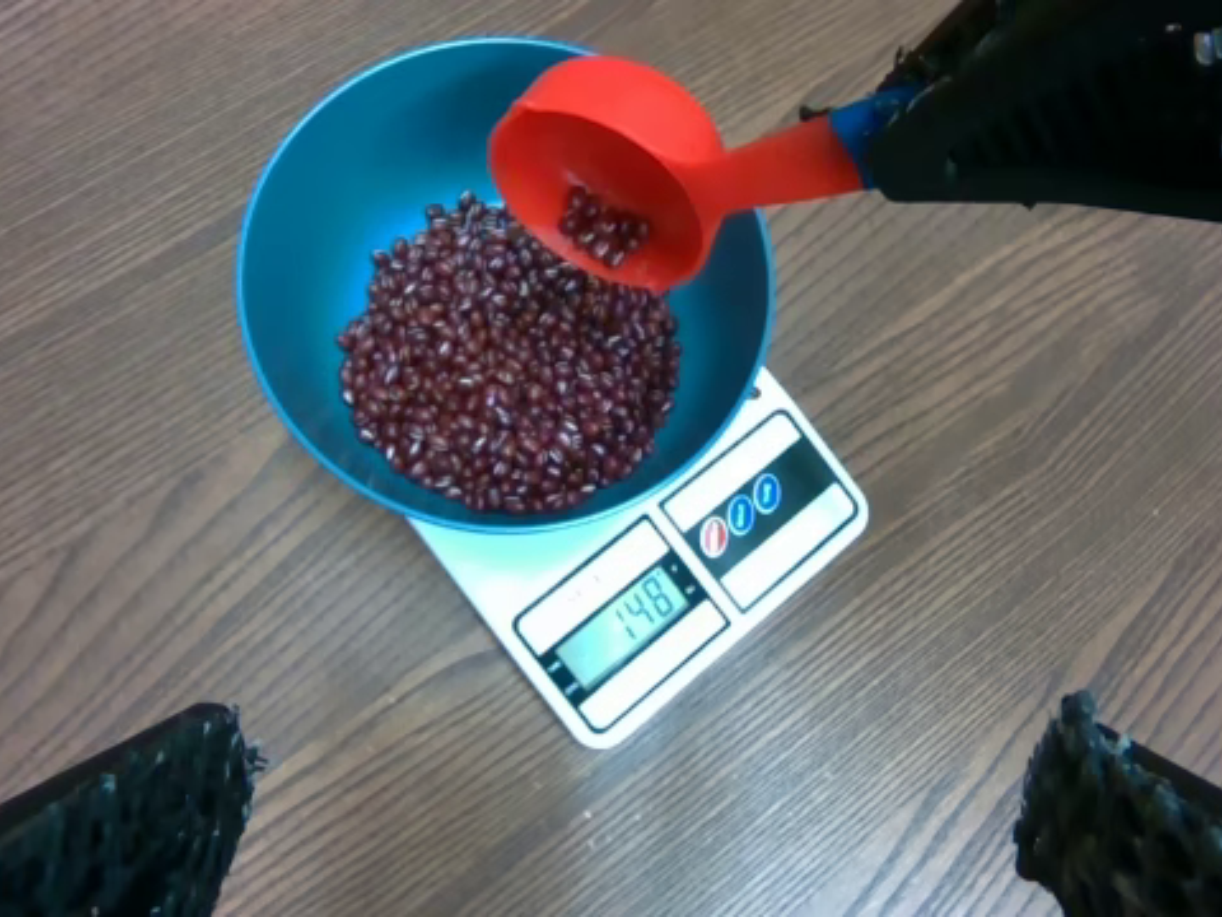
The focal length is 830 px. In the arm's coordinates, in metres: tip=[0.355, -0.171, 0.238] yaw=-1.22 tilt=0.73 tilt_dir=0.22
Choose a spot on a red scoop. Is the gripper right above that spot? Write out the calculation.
Red scoop: at (607, 128)
Spot straight below the gripper: (580, 705)
Gap right in the image ≈ -0.003 m
Gap up in the image ≈ 0.140 m
Image right, in the arm's axes = (cos(yaw), sin(yaw)) = (cos(-1.22), sin(-1.22)) = (0.344, -0.939)
Image up, in the arm's axes = (-sin(yaw), cos(yaw)) = (0.939, 0.344)
Move = gap right × image right + gap up × image up = -0.003 × (0.344, -0.939) + 0.140 × (0.939, 0.344) = (0.130, 0.051) m
Goal = tip + move = (0.355, -0.171) + (0.130, 0.051) = (0.485, -0.120) m
Distance to move = √(0.130² + 0.051²) = 0.140 m
Lined up (within 0.02 m)? 0.140 ≥ 0.02, so no
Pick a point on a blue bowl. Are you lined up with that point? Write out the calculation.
Blue bowl: at (380, 154)
Spot straight below the gripper: (580, 705)
Gap right in the image ≈ -0.080 m
Gap up in the image ≈ 0.189 m
Image right, in the arm's axes = (cos(yaw), sin(yaw)) = (cos(-1.22), sin(-1.22)) = (0.344, -0.939)
Image up, in the arm's axes = (-sin(yaw), cos(yaw)) = (0.939, 0.344)
Move = gap right × image right + gap up × image up = -0.080 × (0.344, -0.939) + 0.189 × (0.939, 0.344) = (0.150, 0.140) m
Goal = tip + move = (0.355, -0.171) + (0.150, 0.140) = (0.505, -0.031) m
Distance to move = √(0.150² + 0.140²) = 0.205 m
Lined up (within 0.02 m)? 0.205 ≥ 0.02, so no
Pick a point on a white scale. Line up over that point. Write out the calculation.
White scale: at (625, 597)
Spot straight below the gripper: (580, 705)
Gap right in the image ≈ 0.016 m
Gap up in the image ≈ 0.041 m
Image right, in the arm's axes = (cos(yaw), sin(yaw)) = (cos(-1.22), sin(-1.22)) = (0.344, -0.939)
Image up, in the arm's axes = (-sin(yaw), cos(yaw)) = (0.939, 0.344)
Move = gap right × image right + gap up × image up = 0.016 × (0.344, -0.939) + 0.041 × (0.939, 0.344) = (0.044, -0.001) m
Goal = tip + move = (0.355, -0.171) + (0.044, -0.001) = (0.399, -0.172) m
Distance to move = √(0.044² + (-0.001)²) = 0.044 m
Lined up before moving (within 0.02 m)? 0.044 ≥ 0.02, so no
